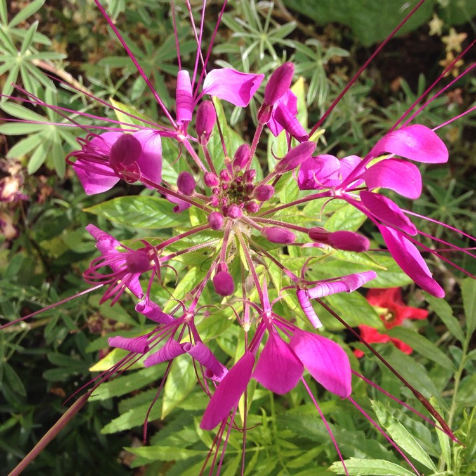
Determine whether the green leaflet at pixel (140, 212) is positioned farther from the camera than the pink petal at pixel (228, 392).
Yes
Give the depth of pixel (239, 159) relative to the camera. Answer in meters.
0.228 m
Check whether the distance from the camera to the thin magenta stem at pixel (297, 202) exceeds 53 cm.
No
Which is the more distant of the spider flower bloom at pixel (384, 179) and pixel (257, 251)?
Pixel (257, 251)
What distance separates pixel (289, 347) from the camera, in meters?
0.207 m
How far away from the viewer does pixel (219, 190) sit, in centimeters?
22.6 cm
